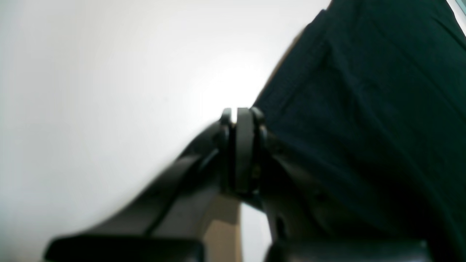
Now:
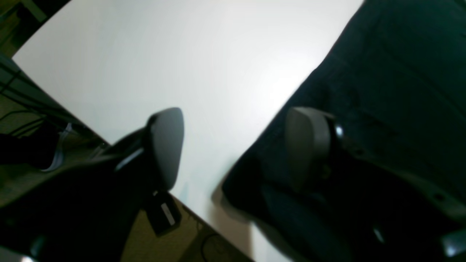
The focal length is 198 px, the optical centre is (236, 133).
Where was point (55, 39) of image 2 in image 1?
out of view
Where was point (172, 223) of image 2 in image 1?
out of view
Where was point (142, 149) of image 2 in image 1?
on the gripper
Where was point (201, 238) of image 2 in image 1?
out of view
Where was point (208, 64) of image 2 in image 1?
out of view
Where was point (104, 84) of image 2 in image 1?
out of view
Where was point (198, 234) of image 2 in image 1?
out of view
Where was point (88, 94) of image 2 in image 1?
out of view
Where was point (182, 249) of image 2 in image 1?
out of view
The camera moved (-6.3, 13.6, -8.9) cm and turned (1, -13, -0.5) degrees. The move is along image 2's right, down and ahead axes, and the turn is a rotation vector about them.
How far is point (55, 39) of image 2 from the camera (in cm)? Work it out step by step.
Match in image 1: out of view, so can't triangulate
Depth: about 17.5 cm
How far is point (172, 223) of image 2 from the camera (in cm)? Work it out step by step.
Match in image 1: out of view, so can't triangulate
Depth: about 81.5 cm
